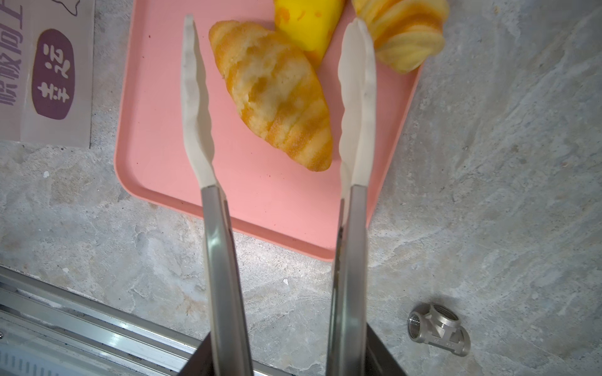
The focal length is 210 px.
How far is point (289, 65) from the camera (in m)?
0.149
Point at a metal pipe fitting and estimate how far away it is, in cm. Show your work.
Location: (435, 328)
Opposite edges: (435, 345), (447, 308)
Apparent span = sqrt((447 - 435)**2 + (345 - 308)**2) = 39 px
Actual span ~ 3.6 cm
Distance from the camera = focal length * actual span / apparent span = 210 * 3.6 / 39 = 19.4 cm
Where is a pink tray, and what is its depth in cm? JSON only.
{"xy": [283, 200], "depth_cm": 21.9}
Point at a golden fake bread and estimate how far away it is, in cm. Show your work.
Location: (272, 84)
Opposite edges: (238, 111), (316, 75)
Apparent span = sqrt((316 - 238)**2 + (111 - 75)**2) = 86 px
Actual span ~ 6.6 cm
Distance from the camera = focal length * actual span / apparent span = 210 * 6.6 / 86 = 16.1 cm
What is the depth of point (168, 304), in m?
0.255
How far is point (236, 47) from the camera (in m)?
0.157
